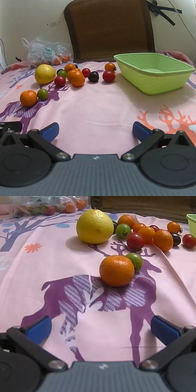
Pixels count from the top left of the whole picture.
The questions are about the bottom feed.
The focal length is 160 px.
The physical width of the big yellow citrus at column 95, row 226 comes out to 6 cm.
